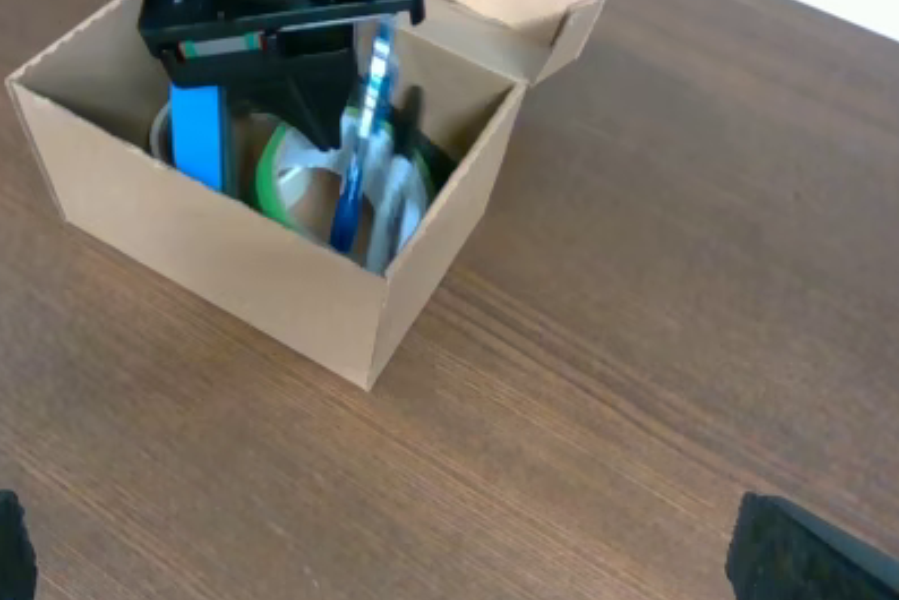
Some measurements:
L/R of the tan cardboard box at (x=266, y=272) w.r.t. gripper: left
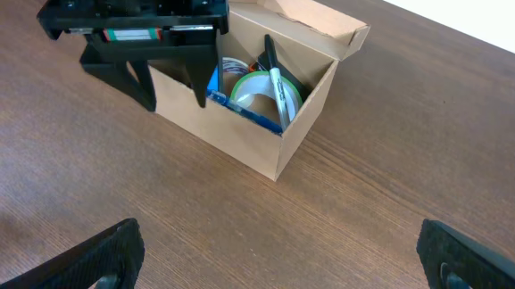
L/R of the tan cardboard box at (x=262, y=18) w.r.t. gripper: left
